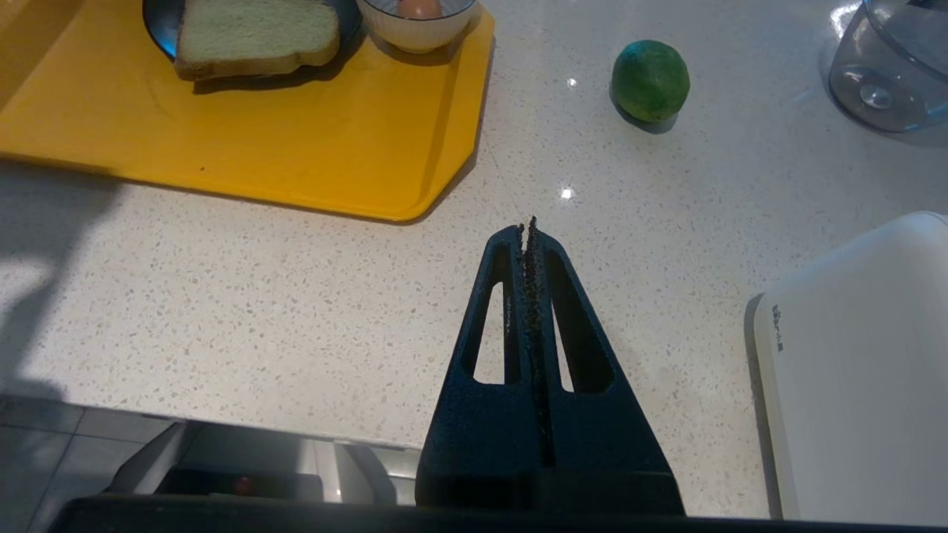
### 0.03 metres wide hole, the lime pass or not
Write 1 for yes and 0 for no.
0

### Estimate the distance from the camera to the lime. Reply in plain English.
Seen from the camera, the lime lies at a depth of 0.418 metres.

